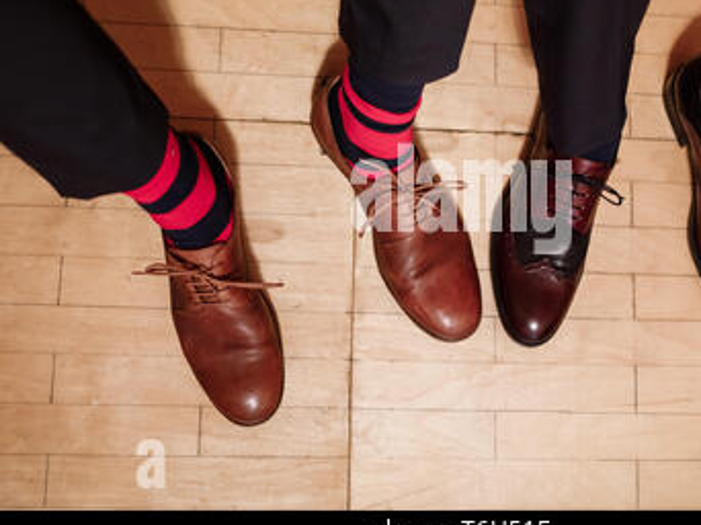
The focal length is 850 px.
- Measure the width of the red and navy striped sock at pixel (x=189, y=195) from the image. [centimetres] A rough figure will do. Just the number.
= 9
